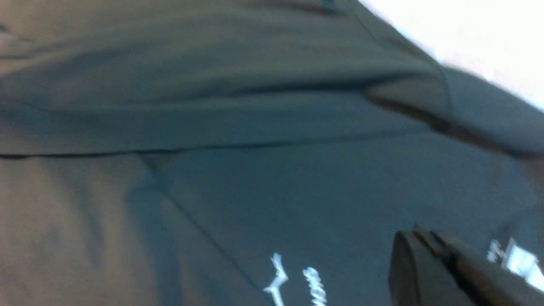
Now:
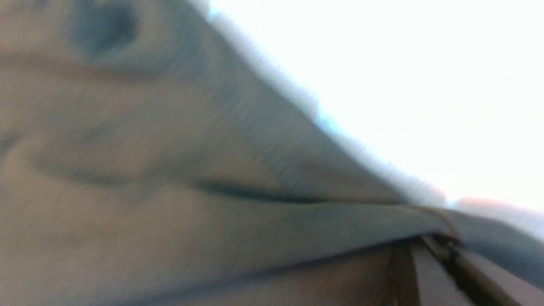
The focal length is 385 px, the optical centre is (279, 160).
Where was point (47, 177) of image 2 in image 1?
[283, 35]
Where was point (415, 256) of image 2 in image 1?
on the gripper
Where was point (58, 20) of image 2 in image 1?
out of view
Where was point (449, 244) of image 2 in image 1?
on the gripper
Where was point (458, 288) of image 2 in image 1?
on the gripper
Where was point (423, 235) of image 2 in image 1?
on the gripper
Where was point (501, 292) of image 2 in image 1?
on the gripper
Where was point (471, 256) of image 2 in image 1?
on the gripper
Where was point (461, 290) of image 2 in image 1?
on the gripper
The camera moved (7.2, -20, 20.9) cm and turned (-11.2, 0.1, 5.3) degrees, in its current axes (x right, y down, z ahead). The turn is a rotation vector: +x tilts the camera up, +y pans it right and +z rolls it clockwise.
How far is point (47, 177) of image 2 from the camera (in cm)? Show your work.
In image 1: (283, 35)
Lens distortion: small
Without the rotation = (283, 35) rotated by (11.2, -0.1, -5.3) degrees = (266, -55)
Disparity in y = -55 - 177 = -232 px
Pixels from centre = -55 - 160 = -215 px
Depth = (focal length * move down - pixels from centre * move ahead) / disparity = (385 * (-20) - (-215) * 20.9) / (-232) = (-7700 - (-4493.5)) / (-232) = -3206.5 / (-232) = 13.8 cm
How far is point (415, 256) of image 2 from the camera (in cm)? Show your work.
In image 1: it moves with the camera, so can't triangulate
Depth by eye ~ 9.5 cm
